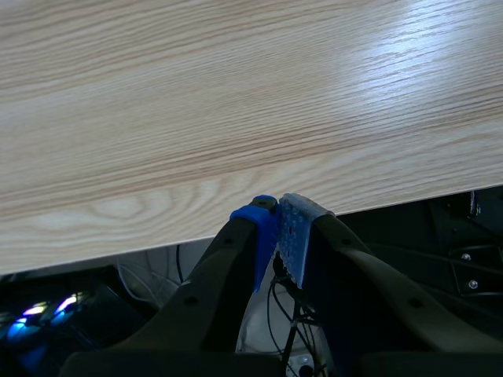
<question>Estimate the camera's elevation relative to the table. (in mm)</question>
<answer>180</answer>
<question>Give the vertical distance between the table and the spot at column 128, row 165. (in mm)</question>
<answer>0</answer>
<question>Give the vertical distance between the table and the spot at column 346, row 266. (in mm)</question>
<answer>92</answer>
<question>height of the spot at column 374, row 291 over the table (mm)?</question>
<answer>103</answer>
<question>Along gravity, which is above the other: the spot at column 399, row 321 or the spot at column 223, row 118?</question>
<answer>spot at column 399, row 321</answer>
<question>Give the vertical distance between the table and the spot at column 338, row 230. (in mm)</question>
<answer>80</answer>
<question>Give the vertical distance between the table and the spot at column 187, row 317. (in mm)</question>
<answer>118</answer>
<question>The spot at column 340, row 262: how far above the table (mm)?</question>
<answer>90</answer>
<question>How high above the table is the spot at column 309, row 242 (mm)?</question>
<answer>72</answer>
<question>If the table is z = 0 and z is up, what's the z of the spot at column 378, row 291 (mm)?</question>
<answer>104</answer>
